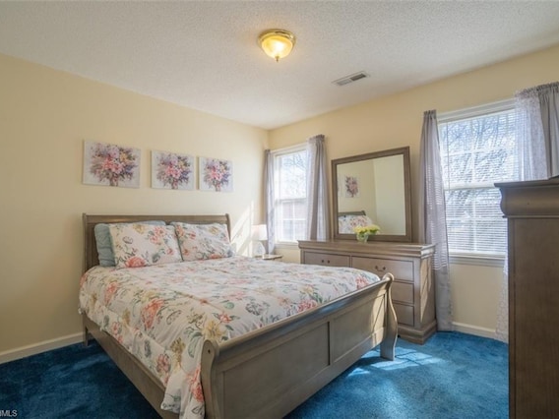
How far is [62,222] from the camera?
2.93m

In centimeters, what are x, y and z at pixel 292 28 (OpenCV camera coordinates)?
(10, -137, 225)

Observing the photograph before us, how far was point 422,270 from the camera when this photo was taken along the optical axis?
2.79 meters

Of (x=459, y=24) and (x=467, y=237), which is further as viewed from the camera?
(x=467, y=237)

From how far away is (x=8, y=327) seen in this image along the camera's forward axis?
263 centimetres

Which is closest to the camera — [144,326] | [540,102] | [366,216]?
[144,326]

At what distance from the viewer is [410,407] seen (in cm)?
182

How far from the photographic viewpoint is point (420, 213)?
10.3ft

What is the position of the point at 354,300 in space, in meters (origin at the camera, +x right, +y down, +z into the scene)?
(0.53, 0.64, 2.08)

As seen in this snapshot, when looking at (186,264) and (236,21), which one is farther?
(186,264)

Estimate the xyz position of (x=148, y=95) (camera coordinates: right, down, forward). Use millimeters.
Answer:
(-1512, -1313, 3517)

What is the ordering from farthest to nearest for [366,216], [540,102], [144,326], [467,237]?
[366,216]
[467,237]
[540,102]
[144,326]

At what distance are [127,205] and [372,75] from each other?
9.66ft

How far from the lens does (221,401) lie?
128cm

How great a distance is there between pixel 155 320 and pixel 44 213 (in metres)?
1.99

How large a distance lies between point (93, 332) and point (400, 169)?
3.35 metres

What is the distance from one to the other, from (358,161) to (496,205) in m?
1.52

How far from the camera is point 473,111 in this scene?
289cm

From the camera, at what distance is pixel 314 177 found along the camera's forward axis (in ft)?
13.3

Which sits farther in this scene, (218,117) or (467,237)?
(218,117)

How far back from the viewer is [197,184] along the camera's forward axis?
3949mm

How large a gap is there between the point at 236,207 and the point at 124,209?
1513 millimetres

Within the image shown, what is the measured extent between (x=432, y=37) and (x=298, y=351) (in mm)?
2546
